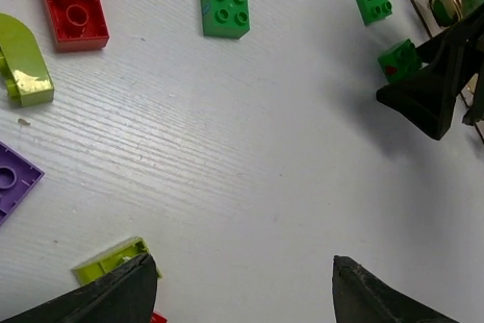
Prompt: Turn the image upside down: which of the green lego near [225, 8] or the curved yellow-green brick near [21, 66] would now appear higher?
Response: The curved yellow-green brick

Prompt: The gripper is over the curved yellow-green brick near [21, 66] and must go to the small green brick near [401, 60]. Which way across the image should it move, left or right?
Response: Right

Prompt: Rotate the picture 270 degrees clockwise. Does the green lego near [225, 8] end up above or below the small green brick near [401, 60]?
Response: Below

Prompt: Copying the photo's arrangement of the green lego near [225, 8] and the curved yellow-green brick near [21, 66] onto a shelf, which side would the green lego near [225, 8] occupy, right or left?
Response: Right

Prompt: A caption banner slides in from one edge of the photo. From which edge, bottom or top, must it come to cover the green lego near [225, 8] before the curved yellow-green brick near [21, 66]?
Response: Top

